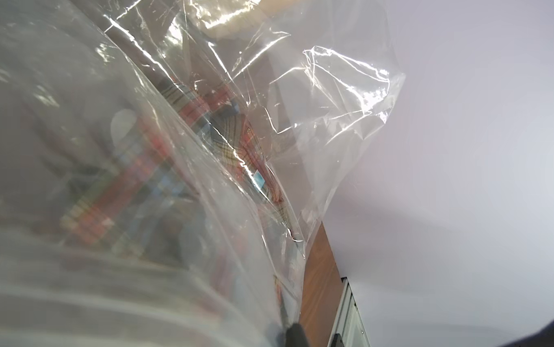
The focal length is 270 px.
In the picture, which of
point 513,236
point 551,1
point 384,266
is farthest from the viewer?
point 384,266

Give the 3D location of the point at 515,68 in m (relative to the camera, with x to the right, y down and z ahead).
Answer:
(0.472, -0.196, 0.524)

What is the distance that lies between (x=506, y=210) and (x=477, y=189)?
66 millimetres

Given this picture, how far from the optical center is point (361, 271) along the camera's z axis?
28.16 inches

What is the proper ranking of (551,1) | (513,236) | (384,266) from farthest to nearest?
(384,266) → (513,236) → (551,1)

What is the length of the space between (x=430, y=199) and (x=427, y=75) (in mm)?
262

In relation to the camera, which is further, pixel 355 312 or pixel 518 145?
pixel 355 312

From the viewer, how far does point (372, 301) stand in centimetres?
72.3

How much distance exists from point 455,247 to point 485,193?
132 millimetres

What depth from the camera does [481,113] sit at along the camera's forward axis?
558mm

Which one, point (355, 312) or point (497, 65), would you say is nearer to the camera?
point (497, 65)

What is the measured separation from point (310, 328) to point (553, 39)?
2.190ft

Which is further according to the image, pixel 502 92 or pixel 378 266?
pixel 378 266

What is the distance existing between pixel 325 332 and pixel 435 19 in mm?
646

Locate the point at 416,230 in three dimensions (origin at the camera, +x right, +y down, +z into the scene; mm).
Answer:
(329, 125, 648)

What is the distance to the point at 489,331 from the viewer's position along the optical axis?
0.624 m

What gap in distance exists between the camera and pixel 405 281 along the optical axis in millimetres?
682

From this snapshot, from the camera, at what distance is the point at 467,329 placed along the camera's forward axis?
0.645 metres

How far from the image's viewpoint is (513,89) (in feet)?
1.739

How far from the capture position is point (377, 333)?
2.417ft

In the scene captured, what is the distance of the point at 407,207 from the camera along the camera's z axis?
64.5cm

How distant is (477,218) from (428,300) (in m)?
0.222

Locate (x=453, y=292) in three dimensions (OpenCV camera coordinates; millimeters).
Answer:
(410, 257, 644)
